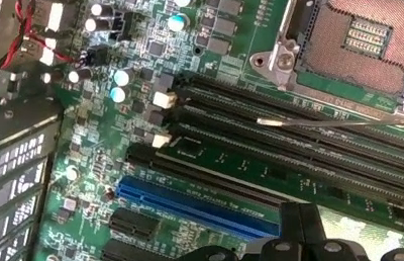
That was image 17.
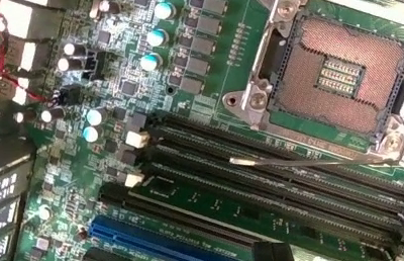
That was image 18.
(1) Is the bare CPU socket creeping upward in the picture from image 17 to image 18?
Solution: no
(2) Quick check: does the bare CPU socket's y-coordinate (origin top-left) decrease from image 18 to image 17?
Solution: yes
